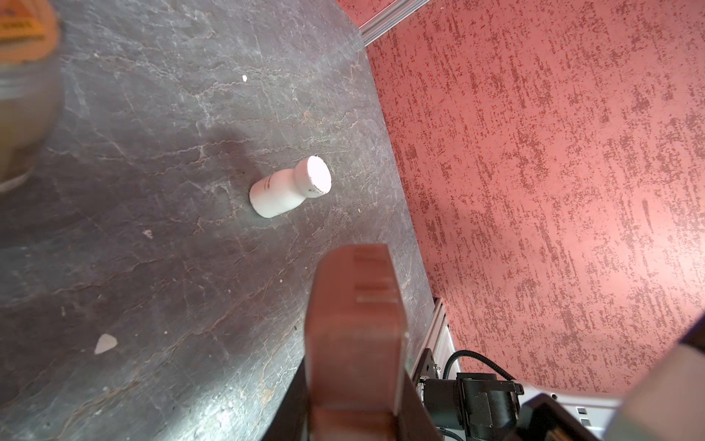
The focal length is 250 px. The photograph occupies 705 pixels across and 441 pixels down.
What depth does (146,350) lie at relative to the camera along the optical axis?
145 mm

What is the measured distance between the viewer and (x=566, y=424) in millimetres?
105

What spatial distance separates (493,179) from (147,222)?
0.666 m

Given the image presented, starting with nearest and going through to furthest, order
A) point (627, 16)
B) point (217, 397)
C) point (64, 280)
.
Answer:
1. point (64, 280)
2. point (217, 397)
3. point (627, 16)

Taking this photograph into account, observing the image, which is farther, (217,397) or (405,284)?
(405,284)

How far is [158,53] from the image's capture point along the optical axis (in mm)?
192

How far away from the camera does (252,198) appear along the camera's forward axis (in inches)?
8.95

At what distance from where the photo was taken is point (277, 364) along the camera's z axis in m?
0.216

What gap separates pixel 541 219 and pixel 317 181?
0.597 m

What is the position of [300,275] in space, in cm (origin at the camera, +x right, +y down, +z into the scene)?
(-5.2, 5.6, 26.5)

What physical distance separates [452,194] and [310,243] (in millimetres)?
493

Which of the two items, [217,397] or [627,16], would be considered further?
[627,16]

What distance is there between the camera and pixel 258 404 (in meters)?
0.192

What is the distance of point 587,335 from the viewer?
0.558m

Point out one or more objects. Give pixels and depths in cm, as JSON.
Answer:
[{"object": "white bottle", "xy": [290, 187], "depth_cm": 20.8}, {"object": "grey table", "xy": [152, 153], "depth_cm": 17.3}]

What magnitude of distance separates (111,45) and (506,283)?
2.505 feet

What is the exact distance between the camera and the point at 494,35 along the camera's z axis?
0.573 metres

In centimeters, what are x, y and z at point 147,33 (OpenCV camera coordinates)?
(-15.4, -13.3, 18.9)
